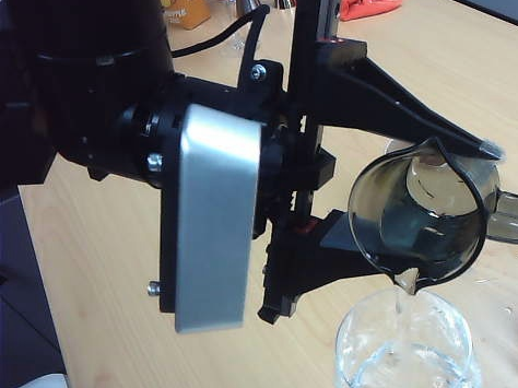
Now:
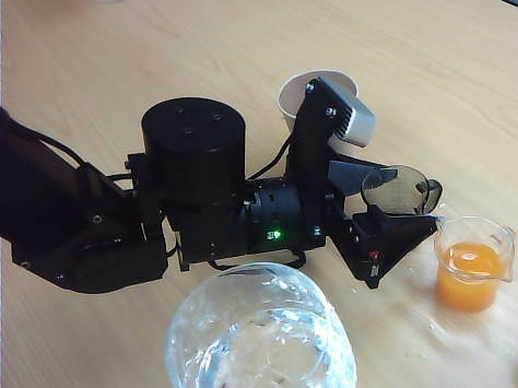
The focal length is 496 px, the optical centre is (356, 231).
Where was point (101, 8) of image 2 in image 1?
[228, 60]
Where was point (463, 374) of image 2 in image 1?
out of view
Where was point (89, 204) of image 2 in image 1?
moved
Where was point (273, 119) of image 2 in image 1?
hidden
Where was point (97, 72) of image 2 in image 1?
hidden
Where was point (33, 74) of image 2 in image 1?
hidden
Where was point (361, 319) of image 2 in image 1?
hidden
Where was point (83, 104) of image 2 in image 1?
hidden
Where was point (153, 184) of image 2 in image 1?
moved
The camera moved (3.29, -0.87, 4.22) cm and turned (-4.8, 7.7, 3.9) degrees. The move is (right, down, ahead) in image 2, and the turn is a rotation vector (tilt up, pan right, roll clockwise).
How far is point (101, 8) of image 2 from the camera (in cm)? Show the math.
Match in image 1: (228, 60)
Lens distortion: small
With the camera's turn undone = (228, 60) rotated by (4.8, -7.7, -3.9) degrees = (134, 15)
Shift in x = 134 - 101 = 33 px
Pixels from centre = 134 - 356 = -222 px
Depth = (focal length × move right - pixels from centre × move ahead) / shift = (496 × 3.29 - (-222) × 4.22) / 33 = (1631.84 - (-936.84)) / 33 = 2568.68 / 33 = 77.8 cm
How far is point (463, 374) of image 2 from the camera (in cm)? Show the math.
Match in image 1: out of view, so can't triangulate
Depth by eye ≈ 38.0 cm
